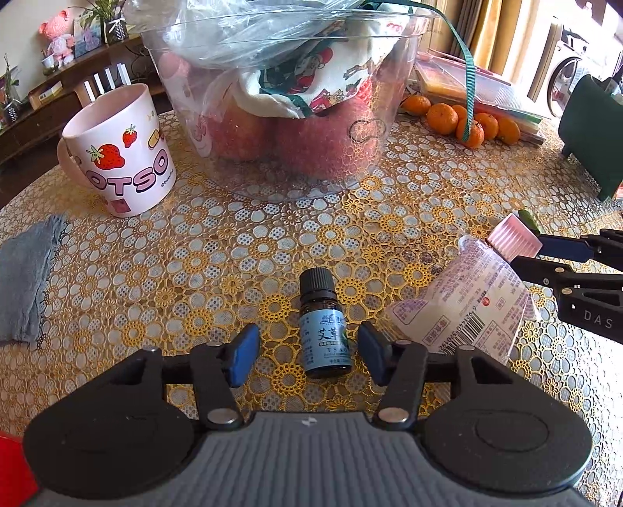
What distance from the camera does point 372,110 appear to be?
0.637ft

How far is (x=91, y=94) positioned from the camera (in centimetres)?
107.5

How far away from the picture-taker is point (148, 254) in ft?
0.658

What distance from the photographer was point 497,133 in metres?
0.289

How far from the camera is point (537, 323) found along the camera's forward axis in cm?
16.5

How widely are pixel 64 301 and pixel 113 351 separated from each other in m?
0.077

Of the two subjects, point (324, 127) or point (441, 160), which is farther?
point (441, 160)

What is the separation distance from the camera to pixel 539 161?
0.924 ft

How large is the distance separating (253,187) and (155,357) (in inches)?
6.82

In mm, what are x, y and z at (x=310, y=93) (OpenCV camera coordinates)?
(1, -105, 164)

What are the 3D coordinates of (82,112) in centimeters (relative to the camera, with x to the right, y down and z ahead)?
(-19.6, -12.8, 17.1)

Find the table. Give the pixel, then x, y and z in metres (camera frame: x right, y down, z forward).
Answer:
(234, 250), at (-0.052, -0.007, 0.202)

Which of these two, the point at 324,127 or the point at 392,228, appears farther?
the point at 392,228

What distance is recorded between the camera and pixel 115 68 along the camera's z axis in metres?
1.075

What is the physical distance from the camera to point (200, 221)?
218mm

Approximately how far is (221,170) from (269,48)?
107 millimetres

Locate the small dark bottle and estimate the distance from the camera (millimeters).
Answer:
(325,332), 146 millimeters

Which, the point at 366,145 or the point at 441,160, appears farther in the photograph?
the point at 441,160

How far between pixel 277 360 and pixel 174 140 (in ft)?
0.870
